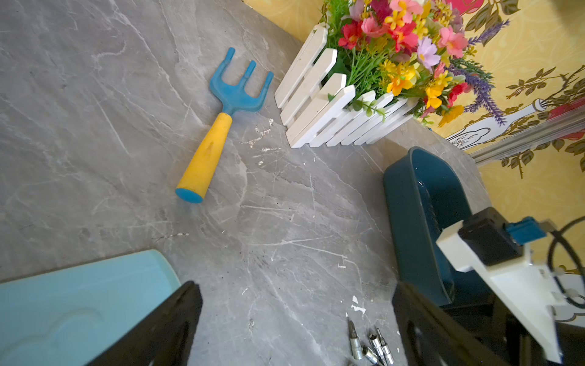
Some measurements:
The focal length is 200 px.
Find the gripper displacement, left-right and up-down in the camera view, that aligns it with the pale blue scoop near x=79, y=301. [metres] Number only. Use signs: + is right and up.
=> -0.149, -0.047
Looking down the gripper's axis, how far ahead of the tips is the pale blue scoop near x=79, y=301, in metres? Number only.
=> 0.028
